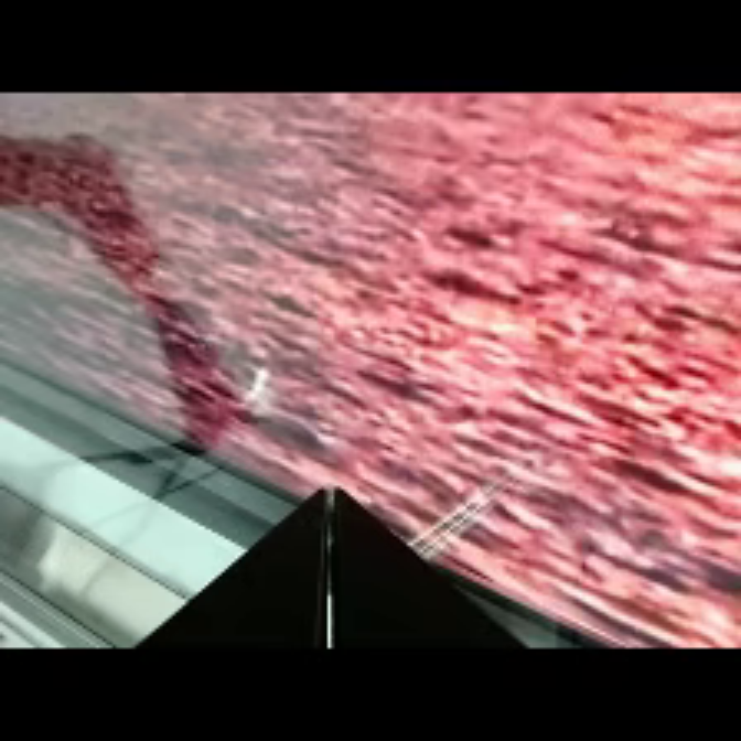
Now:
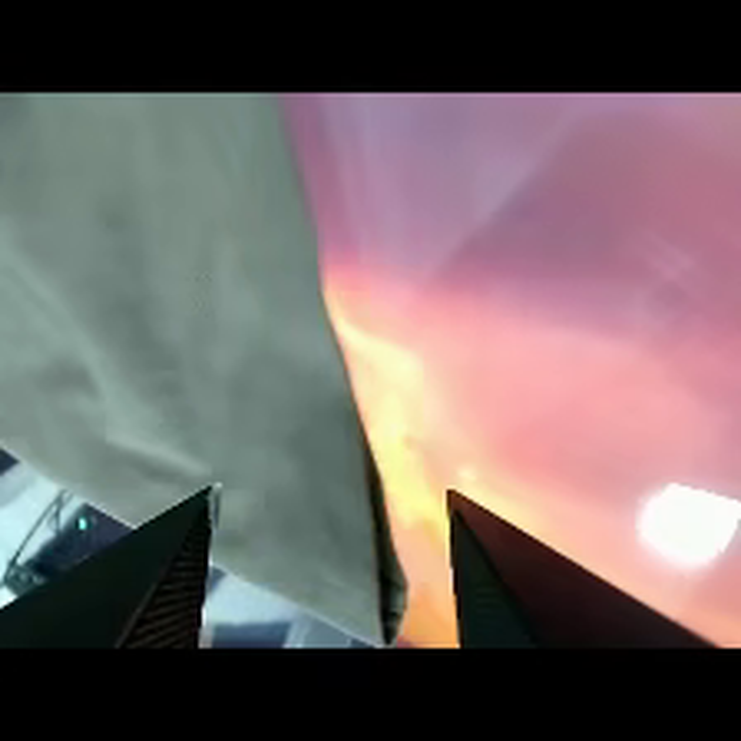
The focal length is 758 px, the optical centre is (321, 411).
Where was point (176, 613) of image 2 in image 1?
on the gripper
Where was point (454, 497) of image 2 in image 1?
on the gripper
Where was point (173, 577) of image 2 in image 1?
on the gripper
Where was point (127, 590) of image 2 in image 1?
on the gripper
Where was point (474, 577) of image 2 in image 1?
on the gripper
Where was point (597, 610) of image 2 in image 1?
on the gripper
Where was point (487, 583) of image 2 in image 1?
on the gripper
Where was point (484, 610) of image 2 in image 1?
on the gripper
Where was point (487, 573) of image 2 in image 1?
on the gripper
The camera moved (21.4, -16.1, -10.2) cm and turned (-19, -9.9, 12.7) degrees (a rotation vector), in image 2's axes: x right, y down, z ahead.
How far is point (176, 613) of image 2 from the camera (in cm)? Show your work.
Same point in image 1: it moves with the camera, so can't triangulate
Depth: about 13.8 cm
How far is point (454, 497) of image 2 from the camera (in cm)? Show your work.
Same point in image 1: it moves with the camera, so can't triangulate
Depth: about 16.2 cm
